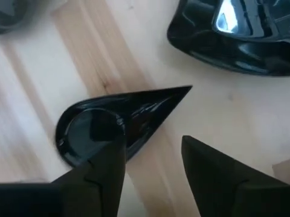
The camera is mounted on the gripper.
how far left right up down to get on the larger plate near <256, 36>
4.6 cm to the right; 5.6 cm up
